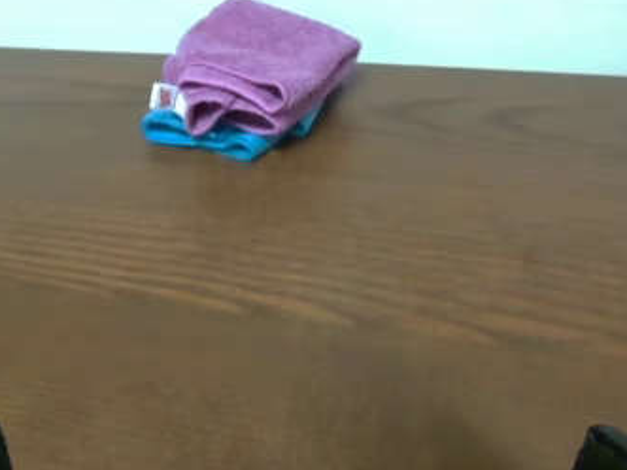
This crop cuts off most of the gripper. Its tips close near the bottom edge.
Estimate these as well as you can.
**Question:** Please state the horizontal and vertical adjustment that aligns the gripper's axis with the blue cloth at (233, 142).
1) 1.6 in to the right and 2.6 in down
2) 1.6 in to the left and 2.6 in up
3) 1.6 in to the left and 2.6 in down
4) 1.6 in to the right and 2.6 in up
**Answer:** 3

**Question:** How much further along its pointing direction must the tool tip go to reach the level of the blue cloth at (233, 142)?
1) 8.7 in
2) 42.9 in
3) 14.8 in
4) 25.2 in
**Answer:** 3

